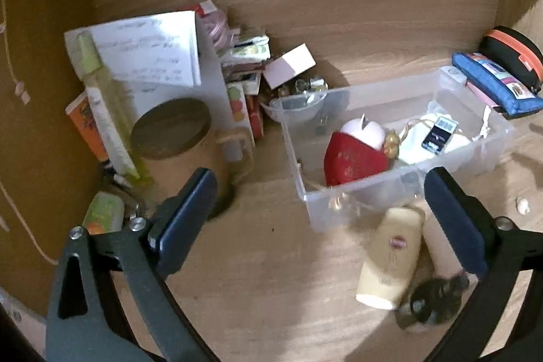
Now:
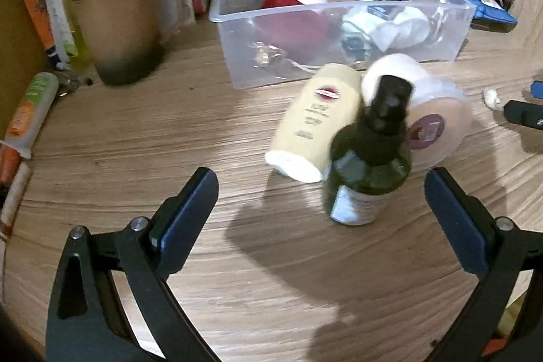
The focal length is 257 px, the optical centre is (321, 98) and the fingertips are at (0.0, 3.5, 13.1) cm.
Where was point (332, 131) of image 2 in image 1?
[405, 275]
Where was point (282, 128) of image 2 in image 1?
[365, 274]
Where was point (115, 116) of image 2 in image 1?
[203, 257]
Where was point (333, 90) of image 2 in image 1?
[401, 238]
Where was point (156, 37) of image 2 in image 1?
[229, 179]
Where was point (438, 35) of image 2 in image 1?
[481, 155]
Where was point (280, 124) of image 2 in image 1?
[362, 269]
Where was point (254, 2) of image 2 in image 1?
[311, 125]
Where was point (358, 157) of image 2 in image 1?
[430, 310]
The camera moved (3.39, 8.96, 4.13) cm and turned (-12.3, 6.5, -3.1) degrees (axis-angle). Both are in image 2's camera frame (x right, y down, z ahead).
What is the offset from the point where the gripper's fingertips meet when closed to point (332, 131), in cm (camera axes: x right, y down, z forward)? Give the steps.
Match in image 1: (405, 275)
Lens distortion: too large to triangulate
Depth by eye ≈ 16.1 cm
Right of the camera = (x − centre x) × depth ÷ focal length = (332 − 321) × 16.1 ÷ 257 = 0.7 cm
Down from the camera = (y − centre y) × depth ÷ focal length = (131 − 98) × 16.1 ÷ 257 = 2.1 cm
Offset = (right, down, depth) − fingertips = (0.7, 2.1, 16.1) − (0.0, 3.5, 13.1) = (0.7, -1.4, 3.0) cm
If I closed now, would that point be between the fingertips? no
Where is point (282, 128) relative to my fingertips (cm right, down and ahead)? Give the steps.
Match in image 1: (365, 274)
Lens distortion: too large to triangulate
Depth by eye ≈ 15.8 cm
Right of the camera = (x − centre x) × depth ÷ focal length = (282 − 321) × 15.8 ÷ 257 = -2.4 cm
Down from the camera = (y − centre y) × depth ÷ focal length = (128 − 98) × 15.8 ÷ 257 = 1.8 cm
Offset = (right, down, depth) − fingertips = (-2.4, 1.8, 15.8) − (0.0, 3.5, 13.1) = (-2.4, -1.7, 2.7) cm
If I closed now, would that point be between the fingertips? no
